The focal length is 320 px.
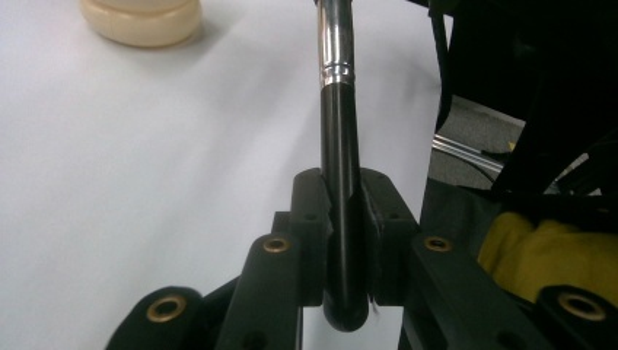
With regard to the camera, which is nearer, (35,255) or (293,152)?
(35,255)

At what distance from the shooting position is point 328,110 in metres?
0.09

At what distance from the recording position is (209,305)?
6.1cm

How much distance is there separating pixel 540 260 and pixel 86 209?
1.144 feet

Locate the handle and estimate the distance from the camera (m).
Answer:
(340,181), 0.084 m

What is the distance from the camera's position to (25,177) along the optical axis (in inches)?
7.46

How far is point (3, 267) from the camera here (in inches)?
6.23

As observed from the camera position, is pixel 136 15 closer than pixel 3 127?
No

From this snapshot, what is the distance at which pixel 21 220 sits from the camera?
173 mm

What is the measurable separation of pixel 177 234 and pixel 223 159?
0.210ft

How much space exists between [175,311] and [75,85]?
0.865 ft

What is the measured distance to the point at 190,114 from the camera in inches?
9.81

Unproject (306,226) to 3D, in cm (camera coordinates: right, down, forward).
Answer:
(-0.1, 1.1, 6.9)

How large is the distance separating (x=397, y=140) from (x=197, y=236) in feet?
0.60

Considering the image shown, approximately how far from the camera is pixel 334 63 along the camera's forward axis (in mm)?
97

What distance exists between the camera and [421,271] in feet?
0.20

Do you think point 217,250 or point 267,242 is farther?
point 217,250

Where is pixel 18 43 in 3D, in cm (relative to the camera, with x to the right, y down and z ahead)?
(-24.0, -10.9, 26.0)
